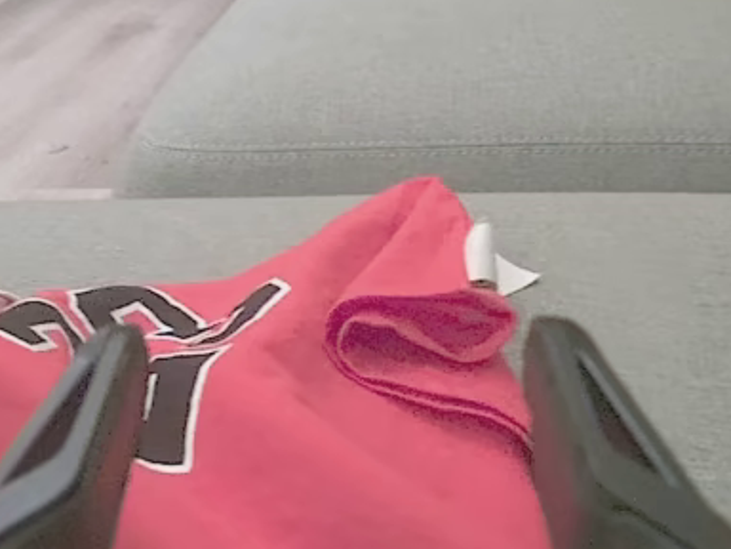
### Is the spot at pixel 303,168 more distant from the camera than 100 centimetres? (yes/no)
no

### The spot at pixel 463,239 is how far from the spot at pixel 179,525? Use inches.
~6.7 inches

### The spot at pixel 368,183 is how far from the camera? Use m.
~0.607 metres

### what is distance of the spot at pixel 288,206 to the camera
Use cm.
~45.3 centimetres

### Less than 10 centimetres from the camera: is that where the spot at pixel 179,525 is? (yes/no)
no

